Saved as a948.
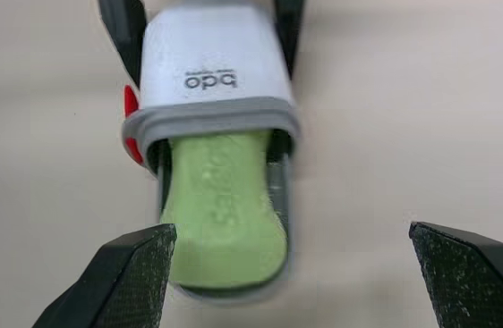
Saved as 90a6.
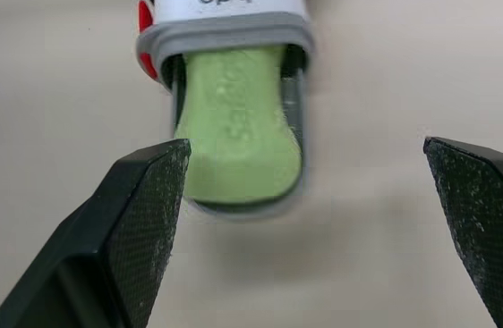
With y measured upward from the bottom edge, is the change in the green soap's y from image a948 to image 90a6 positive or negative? Positive
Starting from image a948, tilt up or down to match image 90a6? Down
